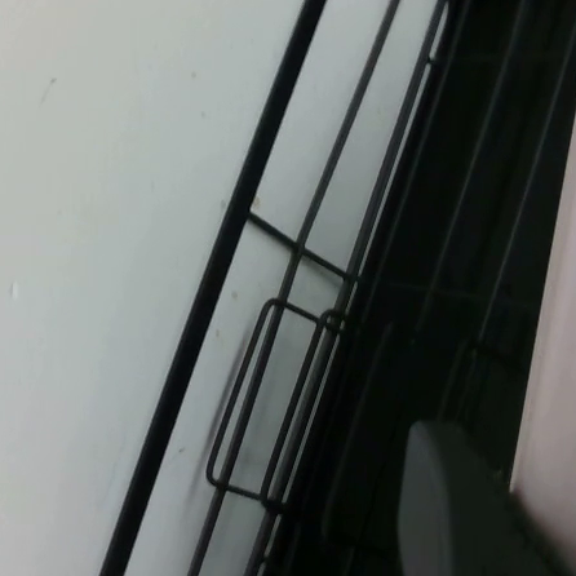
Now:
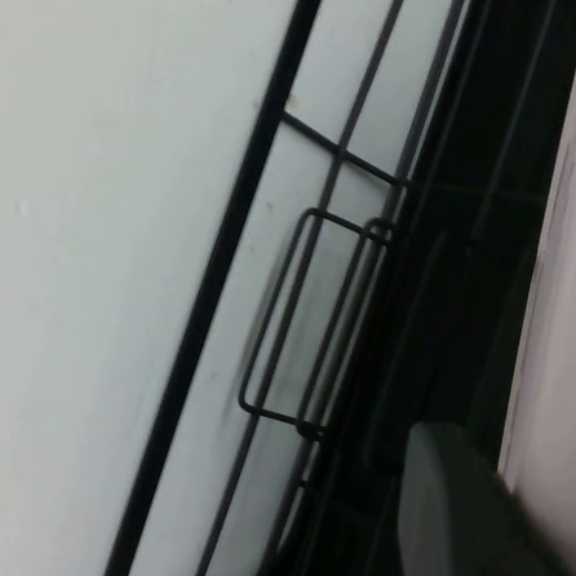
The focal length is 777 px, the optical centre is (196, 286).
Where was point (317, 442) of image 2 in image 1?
[279, 516]
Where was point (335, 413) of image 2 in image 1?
[293, 492]
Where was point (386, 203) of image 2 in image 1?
[339, 296]
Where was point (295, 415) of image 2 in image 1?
[258, 491]
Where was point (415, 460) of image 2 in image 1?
on the gripper
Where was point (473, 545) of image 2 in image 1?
on the gripper
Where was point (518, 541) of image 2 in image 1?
on the gripper
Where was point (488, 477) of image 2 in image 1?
on the gripper
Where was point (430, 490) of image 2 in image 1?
on the gripper
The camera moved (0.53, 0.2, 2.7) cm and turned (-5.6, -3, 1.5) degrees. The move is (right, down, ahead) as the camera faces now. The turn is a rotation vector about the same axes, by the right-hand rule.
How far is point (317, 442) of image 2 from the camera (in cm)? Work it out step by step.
Same point in image 1: (279, 516)
Lens distortion: small
Corrected for the turn = (279, 516) rotated by (5.6, 3, -1.5) degrees = (323, 434)
Shift in y = 434 − 442 = -8 px, too small to triangulate
Depth by eye ≈ 34.2 cm
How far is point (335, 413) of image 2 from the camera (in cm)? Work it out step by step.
Same point in image 1: (293, 492)
Lens distortion: small
Corrected for the turn = (293, 492) rotated by (5.6, 3, -1.5) degrees = (337, 411)
Shift in x = 337 − 335 = 2 px, too small to triangulate
Depth by eye ≈ 34.2 cm
